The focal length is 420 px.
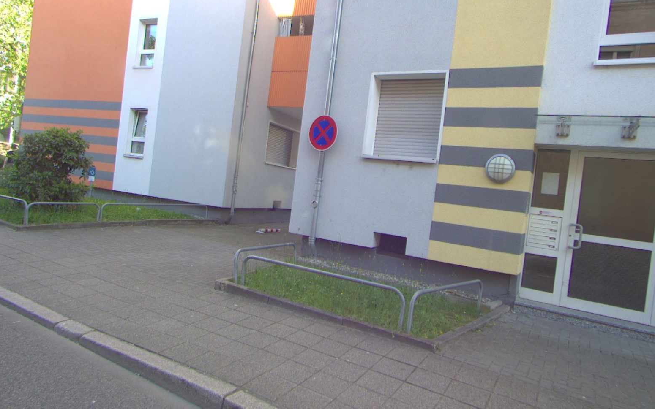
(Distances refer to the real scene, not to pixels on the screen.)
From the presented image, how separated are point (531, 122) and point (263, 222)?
9931 mm

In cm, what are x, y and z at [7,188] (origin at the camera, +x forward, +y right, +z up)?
(1101, -847, 42)

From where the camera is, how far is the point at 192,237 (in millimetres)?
9272

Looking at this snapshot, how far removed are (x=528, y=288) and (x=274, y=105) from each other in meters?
9.40

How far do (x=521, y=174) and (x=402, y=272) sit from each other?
226 centimetres

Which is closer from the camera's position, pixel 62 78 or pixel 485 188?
pixel 485 188

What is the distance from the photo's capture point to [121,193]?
1384cm

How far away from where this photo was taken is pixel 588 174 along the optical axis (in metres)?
5.67

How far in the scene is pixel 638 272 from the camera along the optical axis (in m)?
5.45

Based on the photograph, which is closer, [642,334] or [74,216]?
[642,334]

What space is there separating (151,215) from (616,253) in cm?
977

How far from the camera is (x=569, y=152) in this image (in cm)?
583

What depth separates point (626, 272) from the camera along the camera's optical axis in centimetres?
551

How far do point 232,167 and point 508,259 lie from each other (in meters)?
8.32

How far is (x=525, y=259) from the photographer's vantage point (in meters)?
6.07

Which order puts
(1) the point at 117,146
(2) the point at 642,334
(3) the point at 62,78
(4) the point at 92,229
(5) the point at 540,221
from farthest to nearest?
(3) the point at 62,78 > (1) the point at 117,146 > (4) the point at 92,229 > (5) the point at 540,221 > (2) the point at 642,334

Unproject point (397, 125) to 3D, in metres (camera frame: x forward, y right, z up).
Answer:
(6.96, 1.18, 1.28)

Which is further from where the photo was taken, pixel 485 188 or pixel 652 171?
pixel 652 171

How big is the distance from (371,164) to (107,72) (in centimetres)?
1136

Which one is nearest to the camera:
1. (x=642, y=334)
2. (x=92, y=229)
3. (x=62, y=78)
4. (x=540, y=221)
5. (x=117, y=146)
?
(x=642, y=334)

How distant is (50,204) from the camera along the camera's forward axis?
8.29 metres

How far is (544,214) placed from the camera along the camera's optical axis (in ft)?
19.6

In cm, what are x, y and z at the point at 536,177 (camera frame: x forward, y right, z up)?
(604, 301, 38)
